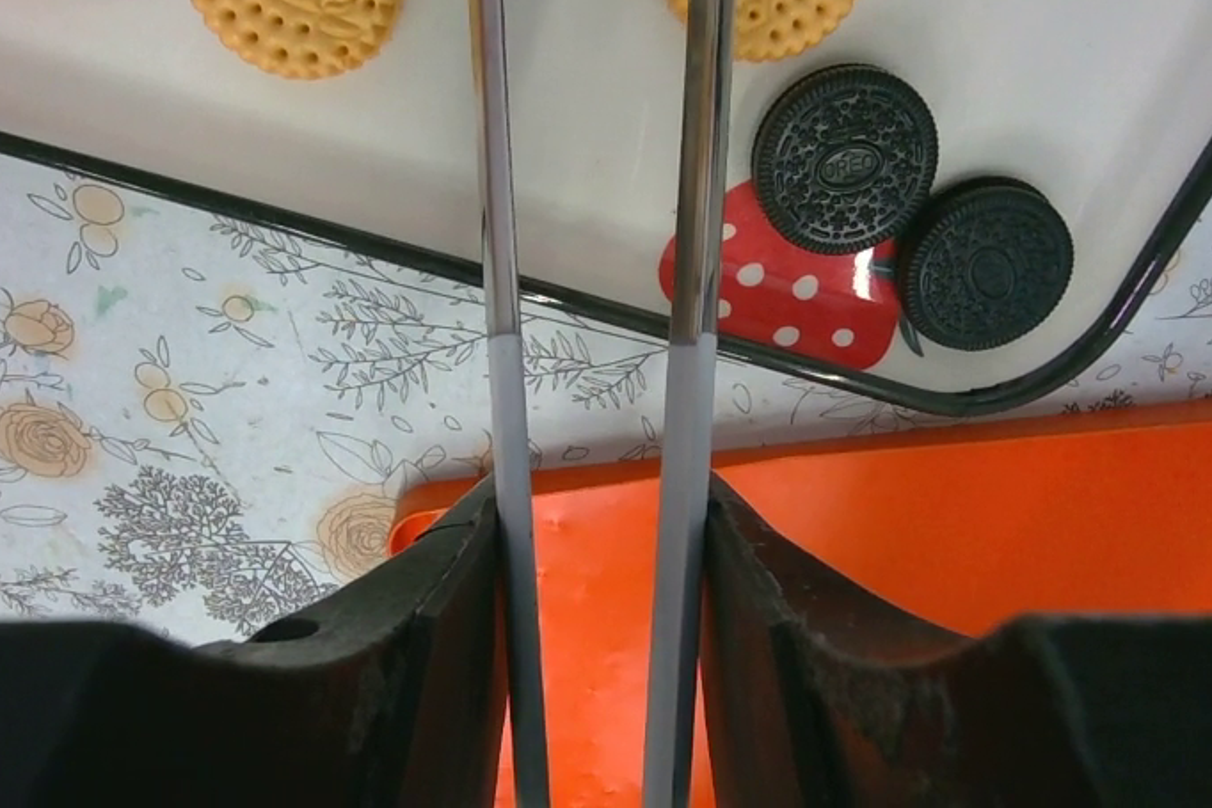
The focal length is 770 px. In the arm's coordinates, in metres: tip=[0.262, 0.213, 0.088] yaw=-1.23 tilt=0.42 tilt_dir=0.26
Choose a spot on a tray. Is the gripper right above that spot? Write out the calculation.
Tray: pixel (1097, 70)
Where the gripper would land: (598, 325)
Gap right in the image ≈ 0.130 m
Gap up in the image ≈ 0.068 m
Image right, in the arm's axes = (cos(yaw), sin(yaw)) = (cos(-1.23), sin(-1.23)) = (0.334, -0.942)
Image up, in the arm's axes = (-sin(yaw), cos(yaw)) = (0.942, 0.334)
Move = gap right · image right + gap up · image up = 0.130 · (0.334, -0.942) + 0.068 · (0.942, 0.334) = (0.107, -0.100) m
Target = tip + move = (0.262, 0.213) + (0.107, -0.100) = (0.369, 0.113) m
Distance to move = √(0.107² + (-0.100)²) = 0.146 m
Lined up (within 0.02 m)? 0.146 ≥ 0.02, so no
